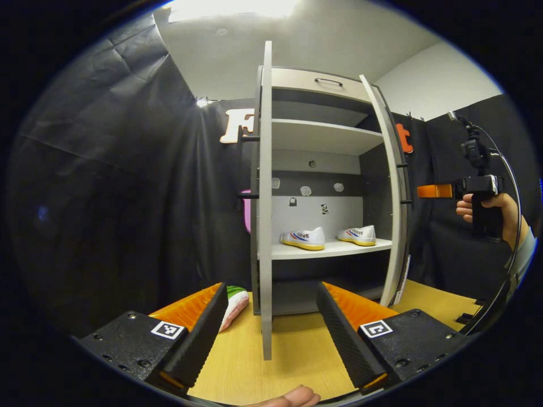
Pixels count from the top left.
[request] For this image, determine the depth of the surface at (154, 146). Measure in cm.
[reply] 54.7 cm.
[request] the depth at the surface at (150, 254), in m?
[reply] 0.525 m.
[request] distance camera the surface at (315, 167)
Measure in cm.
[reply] 75.3 cm.
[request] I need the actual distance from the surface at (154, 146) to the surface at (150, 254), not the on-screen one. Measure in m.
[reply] 0.458 m.
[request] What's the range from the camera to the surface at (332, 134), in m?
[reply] 0.568 m.
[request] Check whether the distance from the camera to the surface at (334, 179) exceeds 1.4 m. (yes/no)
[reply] No.
